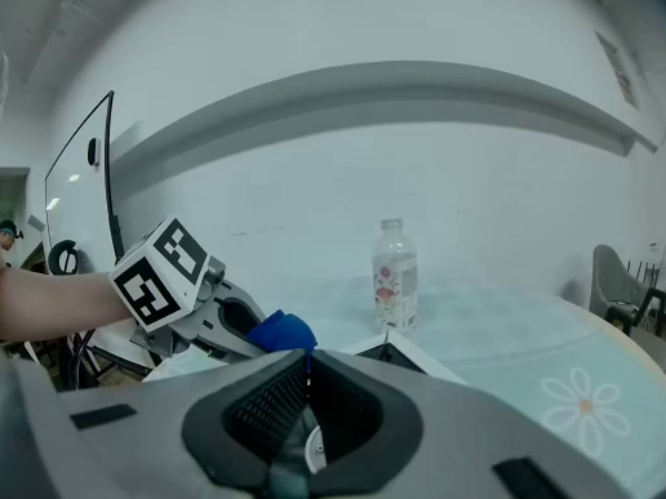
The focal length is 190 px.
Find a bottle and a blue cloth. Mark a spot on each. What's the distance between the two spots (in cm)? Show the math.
Bottle: at (394, 255), depth ≈ 32.3 cm
Blue cloth: at (282, 330), depth ≈ 21.1 cm
Offset in the image plane ≈ 19.4 cm
Depth offset = 32.3 - 21.1 = 11.2 cm
Total distance = √(offset in the image plane² + depth offset²) = √(19.4² + 11.2²) = 22.4 cm
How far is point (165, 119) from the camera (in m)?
0.589
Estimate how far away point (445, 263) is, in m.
0.681
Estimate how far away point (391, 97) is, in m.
0.597
